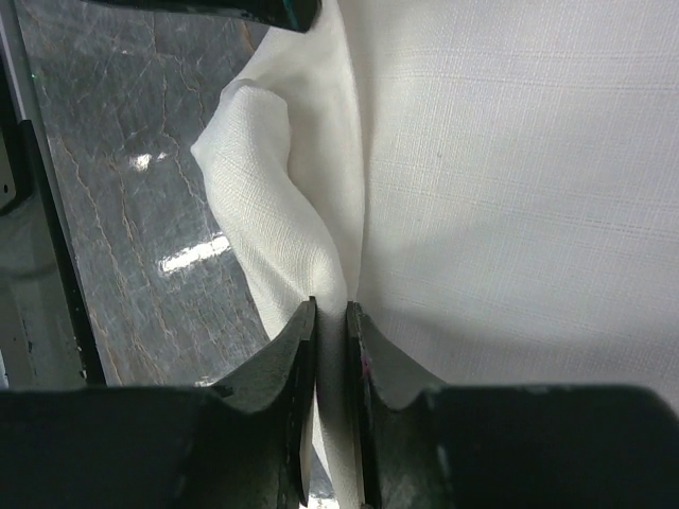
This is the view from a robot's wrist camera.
Input: How far are the tips of the gripper jaws from the napkin @ column 509, row 159 in centimetres? Reply in plain English.
Output: The gap from the gripper tips to the napkin @ column 509, row 159 is around 7.8 cm.
